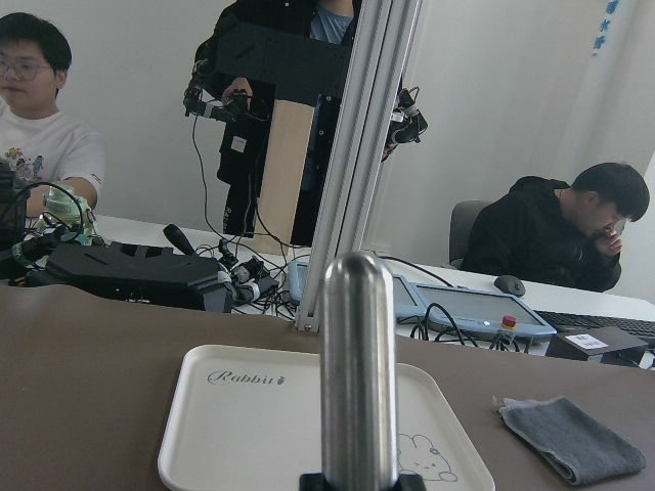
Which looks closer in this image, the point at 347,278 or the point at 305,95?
the point at 347,278

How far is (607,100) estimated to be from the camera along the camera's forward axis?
2.179 meters

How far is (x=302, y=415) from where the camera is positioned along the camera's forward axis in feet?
1.639

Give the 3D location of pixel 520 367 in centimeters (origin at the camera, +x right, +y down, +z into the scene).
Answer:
(28.7, 17.9, 71.1)

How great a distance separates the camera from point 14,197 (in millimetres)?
820

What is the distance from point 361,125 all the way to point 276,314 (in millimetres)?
475

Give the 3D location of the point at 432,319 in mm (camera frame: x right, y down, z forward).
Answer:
(221, 151, 1010)

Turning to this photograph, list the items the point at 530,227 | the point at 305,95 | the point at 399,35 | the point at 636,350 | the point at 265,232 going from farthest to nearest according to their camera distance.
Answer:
the point at 530,227, the point at 265,232, the point at 305,95, the point at 636,350, the point at 399,35

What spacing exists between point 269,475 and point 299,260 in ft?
2.823

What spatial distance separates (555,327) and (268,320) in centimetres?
75.1

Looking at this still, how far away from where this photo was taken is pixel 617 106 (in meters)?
2.132

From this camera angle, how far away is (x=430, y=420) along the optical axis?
536 mm

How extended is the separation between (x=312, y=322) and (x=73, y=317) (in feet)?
1.003

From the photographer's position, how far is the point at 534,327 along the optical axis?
1.054 metres

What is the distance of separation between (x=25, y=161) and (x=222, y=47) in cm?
72.3

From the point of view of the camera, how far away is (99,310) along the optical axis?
0.617 m

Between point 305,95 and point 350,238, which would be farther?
point 305,95

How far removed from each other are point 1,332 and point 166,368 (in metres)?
0.190

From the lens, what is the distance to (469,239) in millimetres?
1858

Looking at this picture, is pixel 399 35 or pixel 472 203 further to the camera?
pixel 472 203

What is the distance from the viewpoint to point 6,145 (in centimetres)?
136.9

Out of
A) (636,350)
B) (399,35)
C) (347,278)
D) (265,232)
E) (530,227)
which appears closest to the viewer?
(347,278)

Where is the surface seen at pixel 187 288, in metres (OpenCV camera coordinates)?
(-0.208, 0.060, 0.706)
